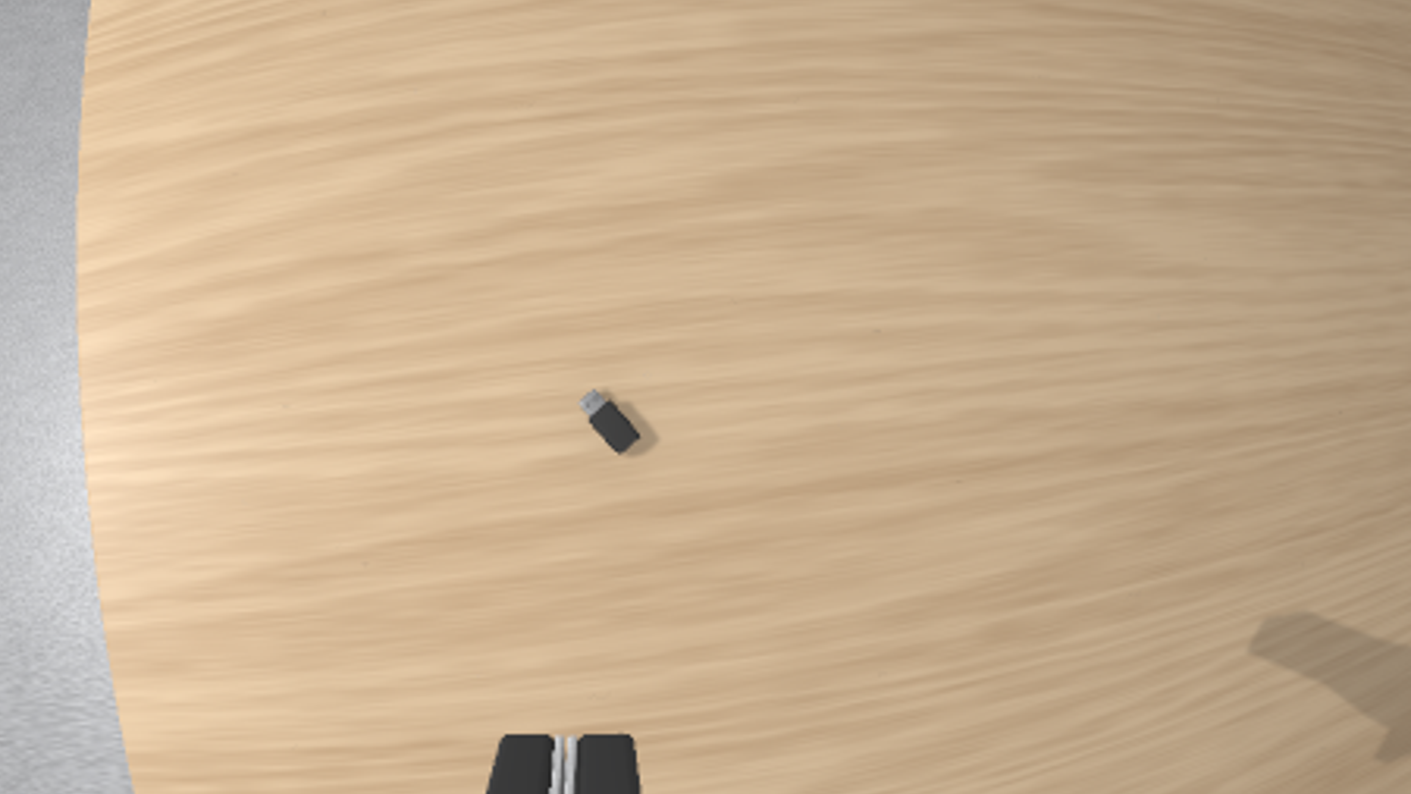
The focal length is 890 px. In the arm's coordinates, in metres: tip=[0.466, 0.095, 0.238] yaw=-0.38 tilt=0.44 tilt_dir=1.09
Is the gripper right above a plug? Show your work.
Plug: pixel (609, 422)
Going straight down, the gripper lands at: (576, 611)
Offset right in the image: about 0.013 m
Offset up in the image: about 0.069 m
Image right, in the arm's axes = (cos(yaw), sin(yaw)) = (cos(-0.38), sin(-0.38)) = (0.929, -0.371)
Image up, in the arm's axes = (-sin(yaw), cos(yaw)) = (0.371, 0.929)
Move = offset right * image right + offset up * image up = 0.013 * (0.929, -0.371) + 0.069 * (0.371, 0.929) = (0.038, 0.059) m
Goal = tip + move = (0.466, 0.095) + (0.038, 0.059) = (0.504, 0.154) m
Length of the move = sqrt(0.038^2 + 0.059^2) = 0.070 m
Lined up (within 0.02 m)? 0.070 >= 0.02, so no
